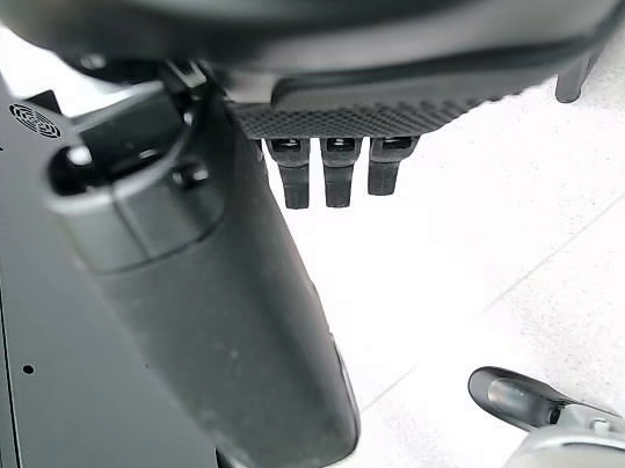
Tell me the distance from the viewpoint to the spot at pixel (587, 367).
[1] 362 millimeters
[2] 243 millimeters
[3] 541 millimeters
[3]
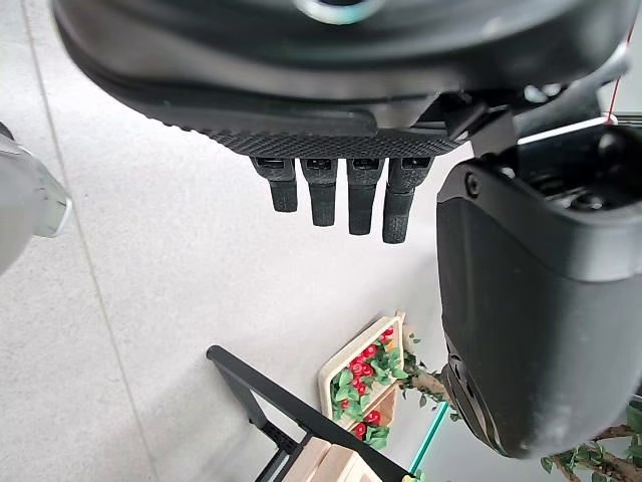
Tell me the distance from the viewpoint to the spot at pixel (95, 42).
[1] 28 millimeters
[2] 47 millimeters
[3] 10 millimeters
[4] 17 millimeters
[2]
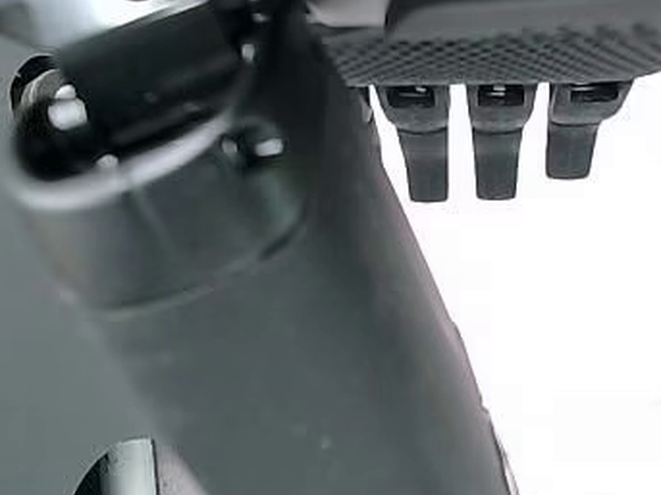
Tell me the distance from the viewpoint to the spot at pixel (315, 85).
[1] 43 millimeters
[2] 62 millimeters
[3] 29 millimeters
[2]
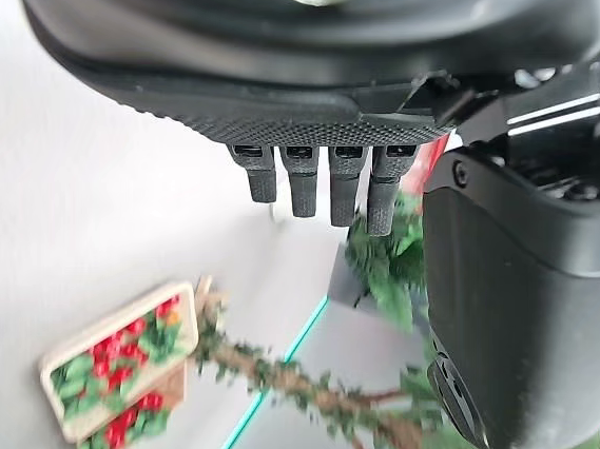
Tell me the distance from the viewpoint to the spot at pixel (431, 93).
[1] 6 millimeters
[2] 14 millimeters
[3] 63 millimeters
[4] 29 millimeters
[3]
